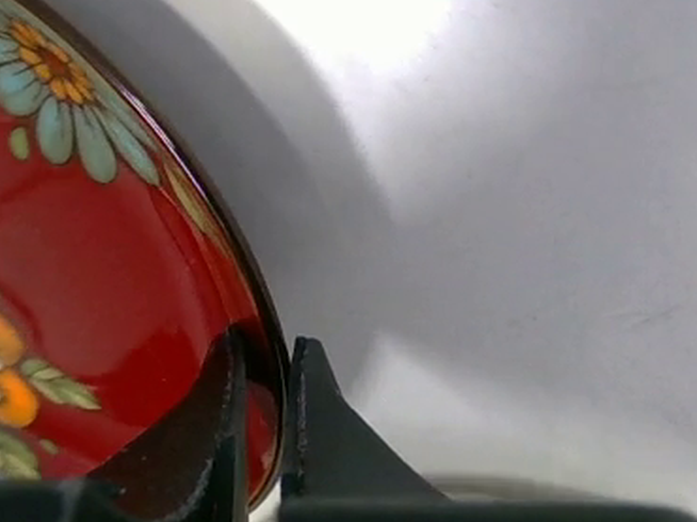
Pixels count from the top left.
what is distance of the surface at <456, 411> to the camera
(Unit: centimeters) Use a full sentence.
The camera sees the surface at <456, 411> at a depth of 17.4cm.
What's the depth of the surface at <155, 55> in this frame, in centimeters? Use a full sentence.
From the lens, the surface at <155, 55> is about 14.2cm away.
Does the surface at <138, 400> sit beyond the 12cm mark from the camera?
yes
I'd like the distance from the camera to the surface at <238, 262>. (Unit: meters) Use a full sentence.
The estimated depth of the surface at <238, 262> from the camera is 0.137m.
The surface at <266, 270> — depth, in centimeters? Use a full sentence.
Looking through the camera, the surface at <266, 270> is about 16.6cm away.
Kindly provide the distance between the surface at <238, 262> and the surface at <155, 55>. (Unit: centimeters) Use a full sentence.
The real-world distance between the surface at <238, 262> and the surface at <155, 55> is approximately 4.4cm.
